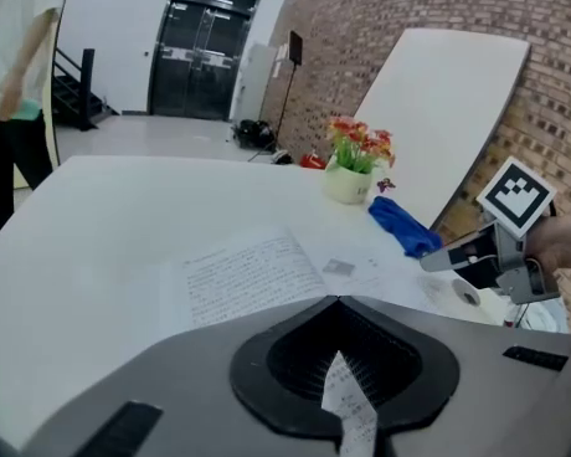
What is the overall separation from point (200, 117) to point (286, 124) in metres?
2.895

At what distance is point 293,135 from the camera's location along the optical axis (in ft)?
8.090

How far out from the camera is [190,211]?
0.293 meters

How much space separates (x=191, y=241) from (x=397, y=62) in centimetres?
152.1

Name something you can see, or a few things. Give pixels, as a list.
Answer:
- printed page [354, 416]

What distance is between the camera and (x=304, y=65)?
2056mm

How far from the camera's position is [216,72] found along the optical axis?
142.38 inches

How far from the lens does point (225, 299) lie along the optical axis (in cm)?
19.5

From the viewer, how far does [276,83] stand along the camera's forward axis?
9.662 ft

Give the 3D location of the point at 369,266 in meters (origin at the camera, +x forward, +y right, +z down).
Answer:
(0.265, 0.124, 0.061)

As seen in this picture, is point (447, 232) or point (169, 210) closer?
point (169, 210)

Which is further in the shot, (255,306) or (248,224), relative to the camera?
(248,224)

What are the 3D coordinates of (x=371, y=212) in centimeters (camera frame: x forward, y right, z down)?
(39.7, 19.6, -3.3)

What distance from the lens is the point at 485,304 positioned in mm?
214

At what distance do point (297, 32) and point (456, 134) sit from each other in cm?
329.3

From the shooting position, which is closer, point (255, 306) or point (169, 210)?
point (255, 306)

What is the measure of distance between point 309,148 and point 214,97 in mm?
3557

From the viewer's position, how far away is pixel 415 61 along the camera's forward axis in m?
0.718
